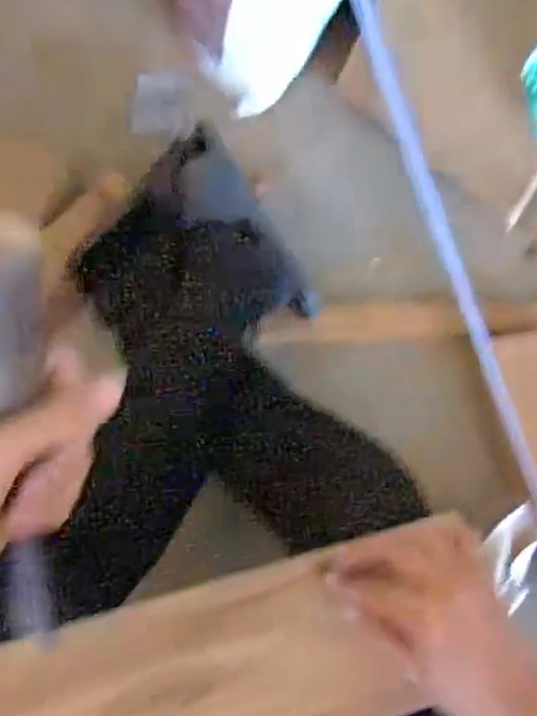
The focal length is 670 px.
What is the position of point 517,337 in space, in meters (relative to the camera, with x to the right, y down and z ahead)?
(0.321, -0.024, 0.839)

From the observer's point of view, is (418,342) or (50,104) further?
(50,104)

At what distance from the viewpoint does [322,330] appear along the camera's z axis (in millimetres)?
816

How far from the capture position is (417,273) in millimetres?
816

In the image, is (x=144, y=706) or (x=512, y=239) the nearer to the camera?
(x=144, y=706)

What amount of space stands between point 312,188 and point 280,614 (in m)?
0.556

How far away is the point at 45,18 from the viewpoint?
1226mm

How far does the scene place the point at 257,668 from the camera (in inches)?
16.73

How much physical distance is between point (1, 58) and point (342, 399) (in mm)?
843

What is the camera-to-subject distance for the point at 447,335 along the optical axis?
78.8cm

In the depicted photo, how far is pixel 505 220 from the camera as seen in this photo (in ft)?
3.016

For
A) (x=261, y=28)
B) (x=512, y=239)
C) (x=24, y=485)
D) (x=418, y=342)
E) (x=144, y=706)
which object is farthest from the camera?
(x=261, y=28)

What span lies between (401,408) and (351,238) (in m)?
0.216

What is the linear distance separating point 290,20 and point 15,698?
943mm

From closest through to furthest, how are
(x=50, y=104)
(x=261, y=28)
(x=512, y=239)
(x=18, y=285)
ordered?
(x=18, y=285)
(x=512, y=239)
(x=261, y=28)
(x=50, y=104)

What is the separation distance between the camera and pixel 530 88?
2.671ft

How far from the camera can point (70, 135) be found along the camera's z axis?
128.2cm

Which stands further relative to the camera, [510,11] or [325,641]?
[510,11]

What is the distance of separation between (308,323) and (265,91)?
43.5 cm

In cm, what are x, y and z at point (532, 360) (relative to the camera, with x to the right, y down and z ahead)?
(33.2, 0.5, 81.5)

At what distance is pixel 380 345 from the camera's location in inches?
31.81

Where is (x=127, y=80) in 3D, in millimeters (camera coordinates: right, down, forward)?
(-242, -484, 1303)

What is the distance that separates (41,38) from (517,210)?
0.839m
